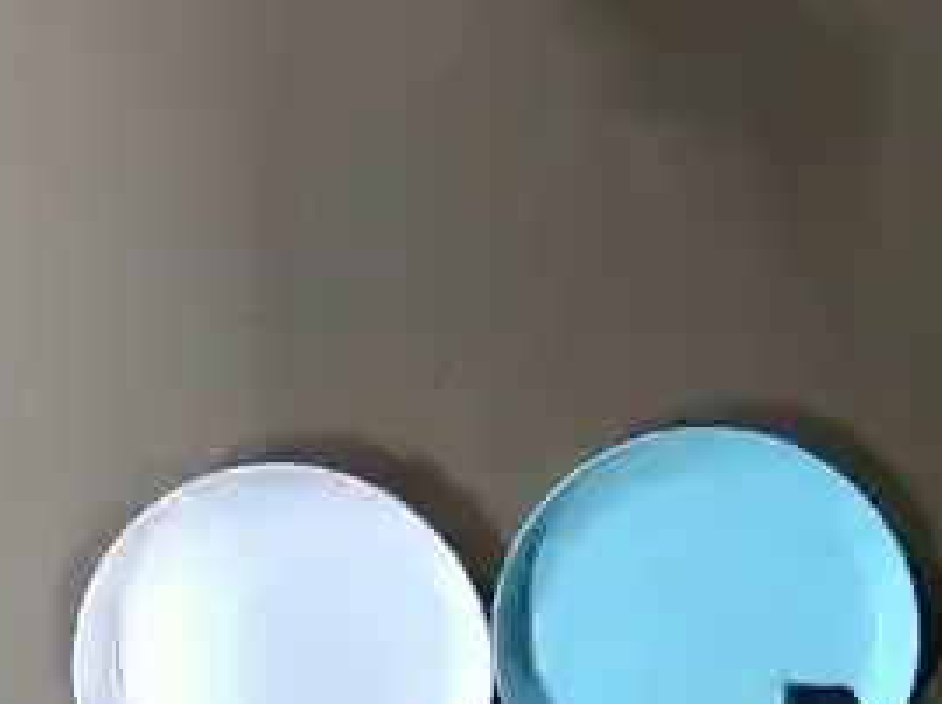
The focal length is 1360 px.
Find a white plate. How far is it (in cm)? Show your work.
Location: (278, 639)
Edge pixels: (75, 670), (492, 670)
Apparent size = 492 - 75 = 417 px
True size: about 18.4 cm
Depth = focal length * true size / apparent size = 1360 * 18.4 / 417 = 60.0 cm
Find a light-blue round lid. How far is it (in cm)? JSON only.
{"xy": [709, 569], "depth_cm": 59.4}
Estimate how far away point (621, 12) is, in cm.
58.8
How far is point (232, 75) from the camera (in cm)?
59.5
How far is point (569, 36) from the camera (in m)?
0.589
